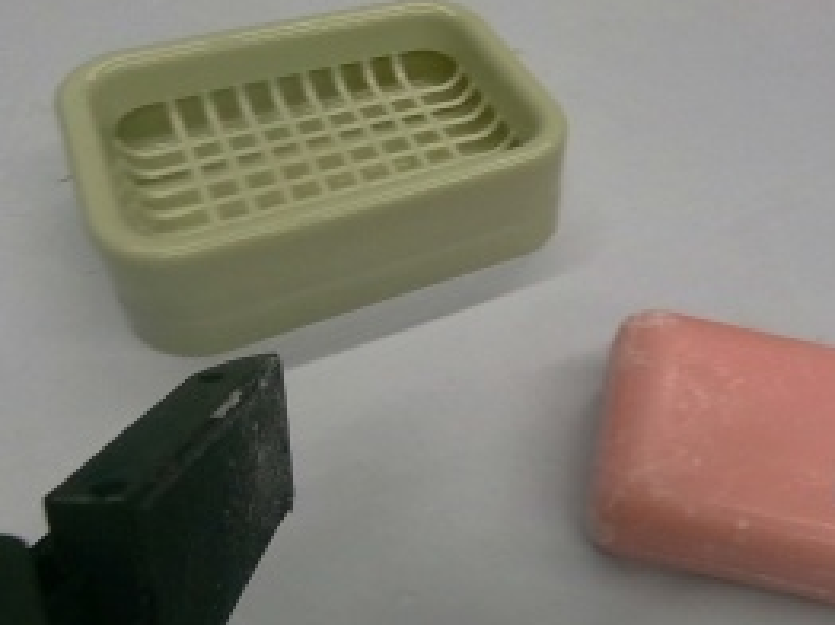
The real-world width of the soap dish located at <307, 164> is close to 120 millimetres.
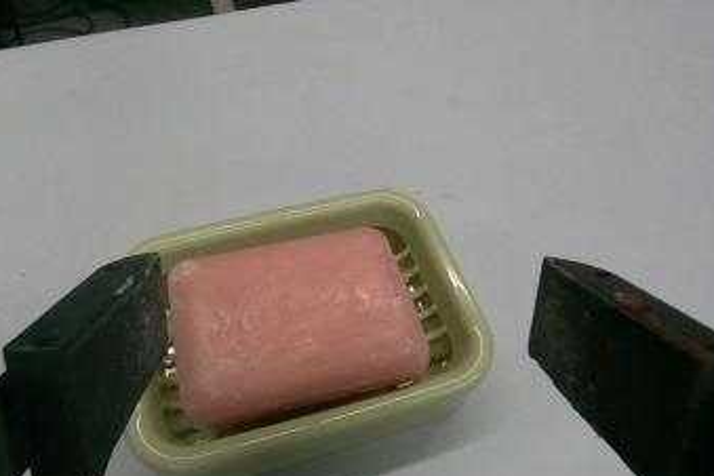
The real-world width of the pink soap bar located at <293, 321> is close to 52 millimetres.
